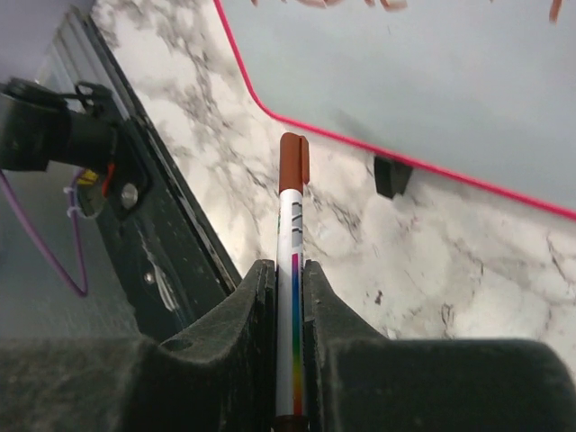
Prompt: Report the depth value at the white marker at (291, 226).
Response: Depth: 0.156 meters.

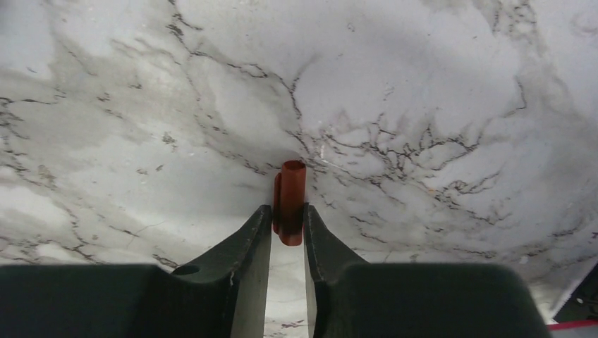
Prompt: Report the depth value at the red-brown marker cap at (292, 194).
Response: Depth: 0.141 meters.

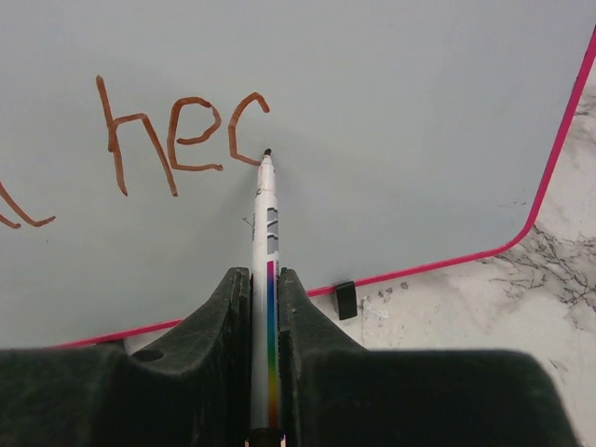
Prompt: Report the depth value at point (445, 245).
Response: Depth: 0.260 meters.

